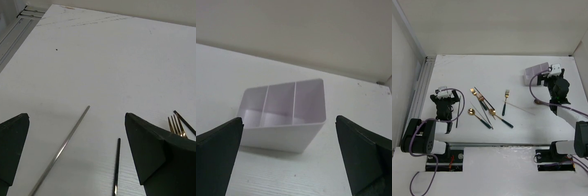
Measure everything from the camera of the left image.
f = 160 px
* **lateral gap from the jaws to the silvery chopstick at (62, 148):** 2.2 centimeters left
* **the dark chopstick at (117, 166) L/R of the fingertips:** right
* **the silvery chopstick at (62, 148) along-axis offset from the fingertips:** 1.0 centimeters
* **estimated depth of the dark chopstick at (117, 166):** 22.1 centimeters
